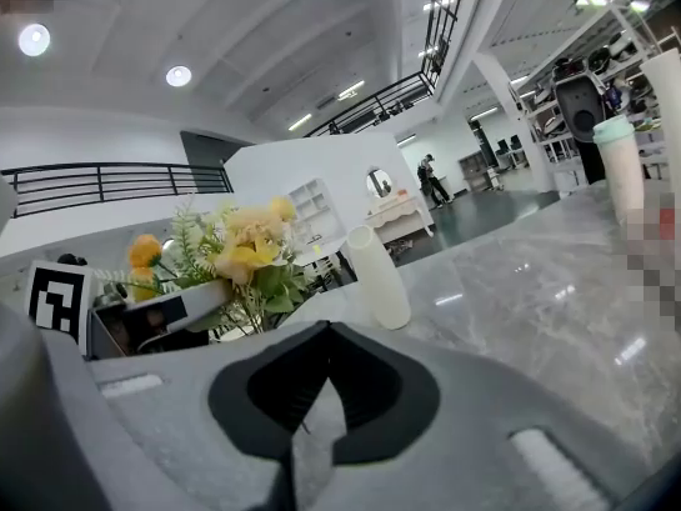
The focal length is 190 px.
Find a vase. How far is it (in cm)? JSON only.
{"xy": [375, 276], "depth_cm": 33.2}
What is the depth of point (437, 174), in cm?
516.3
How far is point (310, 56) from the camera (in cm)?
503.3
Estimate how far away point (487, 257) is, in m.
0.39
